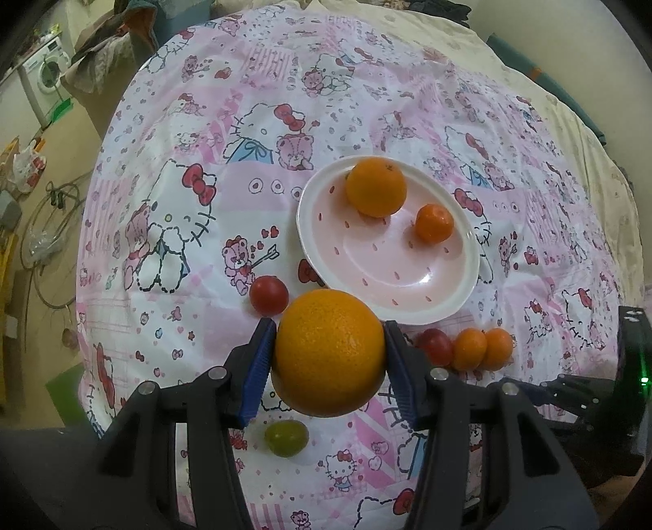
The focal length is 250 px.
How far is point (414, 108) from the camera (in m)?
0.36
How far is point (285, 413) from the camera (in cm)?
16.8
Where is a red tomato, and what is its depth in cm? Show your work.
Location: (268, 293)
Endpoints: (249, 296), (288, 296)
Span in pixels = 288 - 249 = 39 px
Physical span ≈ 3.1 cm
Depth = focal length · physical span / span in pixels = 250 · 3.1 / 39 = 19.9 cm
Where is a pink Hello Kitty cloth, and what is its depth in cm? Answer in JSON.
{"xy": [223, 127], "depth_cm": 25.7}
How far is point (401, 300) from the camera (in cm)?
22.6
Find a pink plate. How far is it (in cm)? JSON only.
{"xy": [408, 280], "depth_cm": 24.3}
